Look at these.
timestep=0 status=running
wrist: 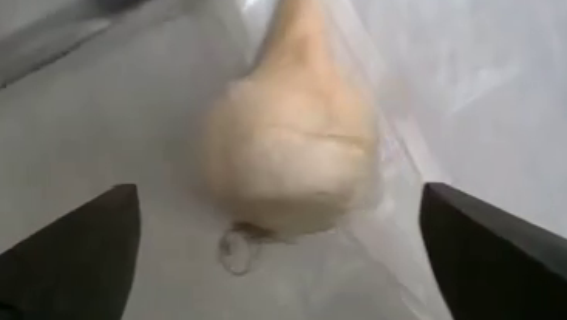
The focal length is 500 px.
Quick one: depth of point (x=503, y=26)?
0.159 m
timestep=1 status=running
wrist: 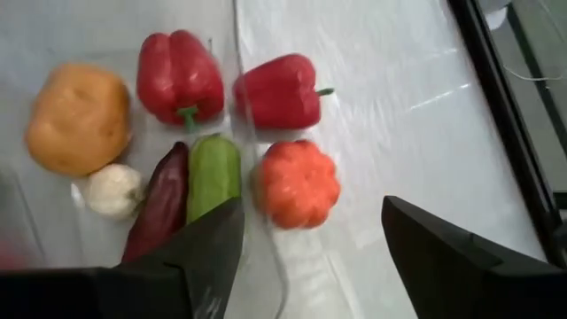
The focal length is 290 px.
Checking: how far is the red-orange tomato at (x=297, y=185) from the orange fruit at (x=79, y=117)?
0.169 m
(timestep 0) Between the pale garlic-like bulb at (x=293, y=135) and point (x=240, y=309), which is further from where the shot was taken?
Point (x=240, y=309)
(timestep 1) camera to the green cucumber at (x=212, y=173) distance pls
0.239 m
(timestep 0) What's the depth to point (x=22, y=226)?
0.148 m
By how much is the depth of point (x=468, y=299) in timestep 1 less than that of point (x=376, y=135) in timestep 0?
0.094 m
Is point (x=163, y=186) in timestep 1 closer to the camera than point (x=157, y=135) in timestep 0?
No
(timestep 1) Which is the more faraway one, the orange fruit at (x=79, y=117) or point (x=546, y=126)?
Point (x=546, y=126)
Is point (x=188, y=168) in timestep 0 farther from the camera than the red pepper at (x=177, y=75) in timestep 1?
No
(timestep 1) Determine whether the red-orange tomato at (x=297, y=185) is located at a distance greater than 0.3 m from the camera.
No
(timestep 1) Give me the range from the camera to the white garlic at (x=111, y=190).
0.225 m
